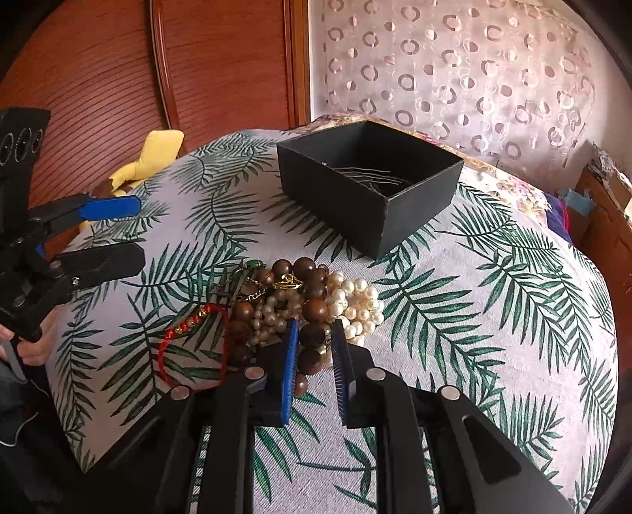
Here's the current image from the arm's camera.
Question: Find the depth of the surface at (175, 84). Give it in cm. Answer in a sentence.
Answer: The z-distance from the camera to the surface at (175, 84) is 58.0 cm.

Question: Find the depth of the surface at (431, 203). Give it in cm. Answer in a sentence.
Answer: The z-distance from the camera to the surface at (431, 203) is 18.3 cm.

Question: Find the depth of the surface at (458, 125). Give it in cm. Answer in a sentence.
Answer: The z-distance from the camera to the surface at (458, 125) is 140.7 cm.

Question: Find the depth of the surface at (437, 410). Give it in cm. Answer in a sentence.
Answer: The z-distance from the camera to the surface at (437, 410) is 6.1 cm.

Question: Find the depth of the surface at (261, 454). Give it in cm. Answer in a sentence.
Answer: The z-distance from the camera to the surface at (261, 454) is 9.7 cm.

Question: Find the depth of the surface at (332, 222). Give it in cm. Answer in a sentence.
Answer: The z-distance from the camera to the surface at (332, 222) is 19.7 cm.

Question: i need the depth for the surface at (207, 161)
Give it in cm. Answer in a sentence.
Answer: The camera's distance to the surface at (207, 161) comes out to 32.3 cm.

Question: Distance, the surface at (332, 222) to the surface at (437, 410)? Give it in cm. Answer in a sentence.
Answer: Going straight from the surface at (332, 222) to the surface at (437, 410) covers 16.1 cm.

